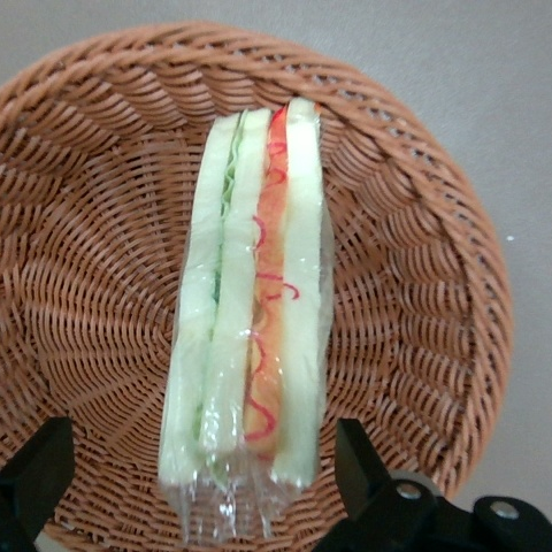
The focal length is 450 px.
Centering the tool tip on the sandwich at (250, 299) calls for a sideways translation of 15 mm right.
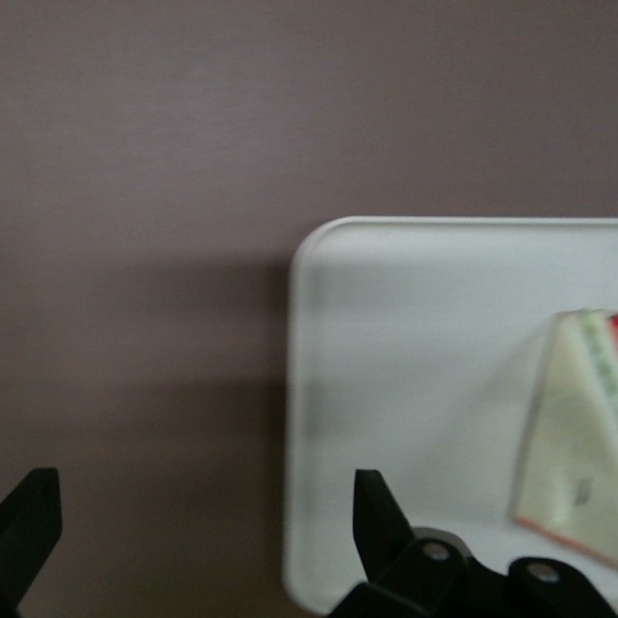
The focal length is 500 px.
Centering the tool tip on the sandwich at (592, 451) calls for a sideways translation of 218 mm right.
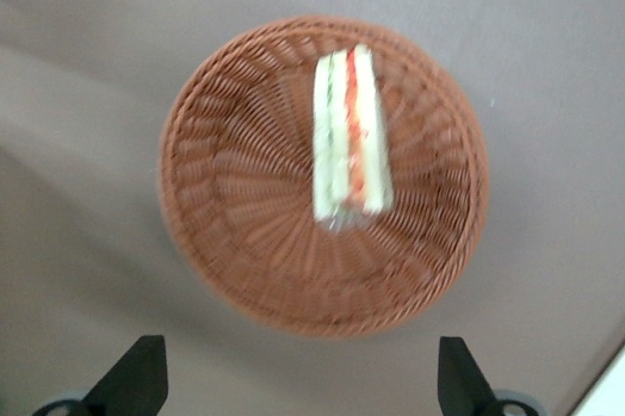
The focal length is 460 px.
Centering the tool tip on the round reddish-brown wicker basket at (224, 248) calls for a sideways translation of 101 mm left.
